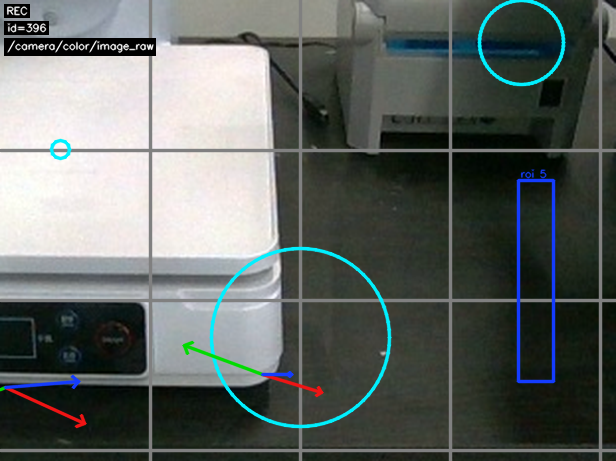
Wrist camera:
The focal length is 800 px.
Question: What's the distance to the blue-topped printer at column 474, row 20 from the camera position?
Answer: 0.581 m.

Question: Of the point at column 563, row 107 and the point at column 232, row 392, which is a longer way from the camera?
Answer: The point at column 563, row 107.

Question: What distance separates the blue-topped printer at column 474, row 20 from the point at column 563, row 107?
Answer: 0.102 m.

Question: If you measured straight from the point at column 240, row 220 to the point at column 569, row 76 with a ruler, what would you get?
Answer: 0.339 m.

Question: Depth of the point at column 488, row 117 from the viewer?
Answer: 0.631 m.

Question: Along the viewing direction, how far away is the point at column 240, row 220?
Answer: 0.378 m.

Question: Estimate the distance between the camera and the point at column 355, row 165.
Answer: 0.623 m.

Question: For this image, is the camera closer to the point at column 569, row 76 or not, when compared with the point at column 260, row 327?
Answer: No.

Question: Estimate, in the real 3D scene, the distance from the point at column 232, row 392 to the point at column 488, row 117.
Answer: 0.335 m.

